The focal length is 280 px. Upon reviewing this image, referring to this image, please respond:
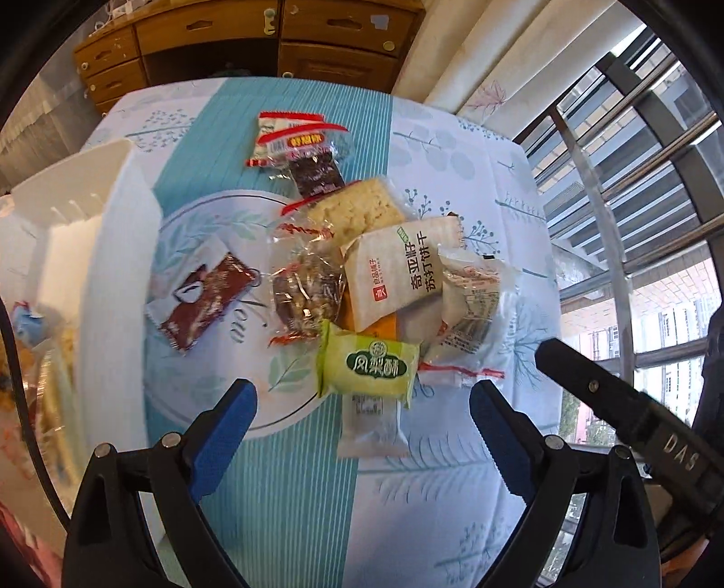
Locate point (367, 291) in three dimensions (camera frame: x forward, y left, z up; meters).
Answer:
(0.175, -0.004, 0.010)

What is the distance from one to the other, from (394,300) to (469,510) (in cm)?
20.8

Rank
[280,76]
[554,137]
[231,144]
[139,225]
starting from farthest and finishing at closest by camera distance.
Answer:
1. [280,76]
2. [554,137]
3. [231,144]
4. [139,225]

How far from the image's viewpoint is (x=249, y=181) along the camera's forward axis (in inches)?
8.70

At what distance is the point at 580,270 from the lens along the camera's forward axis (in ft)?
3.833

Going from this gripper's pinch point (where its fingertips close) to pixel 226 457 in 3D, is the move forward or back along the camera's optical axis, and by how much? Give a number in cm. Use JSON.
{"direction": "back", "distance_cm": 5.3}

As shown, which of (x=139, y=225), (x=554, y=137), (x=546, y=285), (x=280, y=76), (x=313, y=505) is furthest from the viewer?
(x=280, y=76)

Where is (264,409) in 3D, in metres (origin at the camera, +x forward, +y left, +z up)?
(0.183, 0.069, -0.074)

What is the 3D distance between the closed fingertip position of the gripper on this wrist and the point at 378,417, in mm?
66

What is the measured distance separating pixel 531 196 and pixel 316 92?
30.9 cm

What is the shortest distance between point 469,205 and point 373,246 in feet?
0.526

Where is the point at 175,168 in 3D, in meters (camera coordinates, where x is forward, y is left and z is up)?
(0.208, 0.185, 0.138)

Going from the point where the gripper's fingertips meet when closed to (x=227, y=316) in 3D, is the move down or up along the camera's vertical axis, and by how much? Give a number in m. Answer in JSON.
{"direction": "up", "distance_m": 0.027}

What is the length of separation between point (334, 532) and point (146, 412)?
0.577ft

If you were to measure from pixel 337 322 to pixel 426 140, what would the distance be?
24.3cm

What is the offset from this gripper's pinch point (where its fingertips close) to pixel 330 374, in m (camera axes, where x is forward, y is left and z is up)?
(0.035, 0.018, -0.006)

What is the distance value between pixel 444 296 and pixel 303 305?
10.9 cm

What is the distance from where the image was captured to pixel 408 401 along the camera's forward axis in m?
0.174

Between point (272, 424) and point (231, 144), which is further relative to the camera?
point (231, 144)

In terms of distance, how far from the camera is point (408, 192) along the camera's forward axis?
25.3 cm

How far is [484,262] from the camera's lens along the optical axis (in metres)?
0.187

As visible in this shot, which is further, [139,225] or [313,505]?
[313,505]

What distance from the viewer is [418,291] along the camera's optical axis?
7.80 inches

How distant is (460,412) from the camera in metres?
0.213

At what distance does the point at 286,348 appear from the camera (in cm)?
19.6

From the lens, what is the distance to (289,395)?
0.189m

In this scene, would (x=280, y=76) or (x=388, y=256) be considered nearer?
(x=388, y=256)
